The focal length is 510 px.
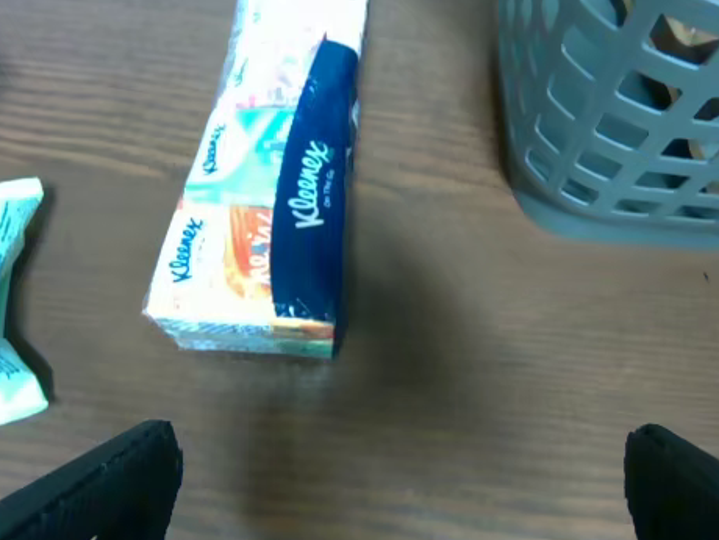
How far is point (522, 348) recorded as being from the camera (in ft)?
0.843

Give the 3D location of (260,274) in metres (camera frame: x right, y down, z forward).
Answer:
(-0.039, 0.002, 0.209)

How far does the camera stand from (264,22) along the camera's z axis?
28.0cm

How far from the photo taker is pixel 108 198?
0.951 feet

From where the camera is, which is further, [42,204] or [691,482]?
[42,204]

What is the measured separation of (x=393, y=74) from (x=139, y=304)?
22.0cm

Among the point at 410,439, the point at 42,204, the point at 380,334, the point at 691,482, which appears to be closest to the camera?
the point at 691,482

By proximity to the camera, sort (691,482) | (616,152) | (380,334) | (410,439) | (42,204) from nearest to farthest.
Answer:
1. (691,482)
2. (616,152)
3. (410,439)
4. (380,334)
5. (42,204)

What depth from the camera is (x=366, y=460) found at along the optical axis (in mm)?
229

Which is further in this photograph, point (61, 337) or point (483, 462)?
point (61, 337)

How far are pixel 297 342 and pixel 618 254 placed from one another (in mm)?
194

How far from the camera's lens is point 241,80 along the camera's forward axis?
0.257 meters

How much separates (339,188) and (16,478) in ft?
0.598

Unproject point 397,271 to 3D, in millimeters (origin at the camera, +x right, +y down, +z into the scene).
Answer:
(21, 1, 275)

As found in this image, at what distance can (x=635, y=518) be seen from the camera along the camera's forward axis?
0.286 ft

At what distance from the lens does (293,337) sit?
0.220m

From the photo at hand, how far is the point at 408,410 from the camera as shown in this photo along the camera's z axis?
24.0cm

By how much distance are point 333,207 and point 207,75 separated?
0.567ft

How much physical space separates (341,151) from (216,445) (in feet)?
0.478

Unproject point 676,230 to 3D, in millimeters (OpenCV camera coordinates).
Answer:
(179, -22, 272)

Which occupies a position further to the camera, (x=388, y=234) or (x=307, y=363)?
(x=388, y=234)

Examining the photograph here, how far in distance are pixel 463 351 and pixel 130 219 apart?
19.1cm

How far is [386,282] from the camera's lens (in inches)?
10.71
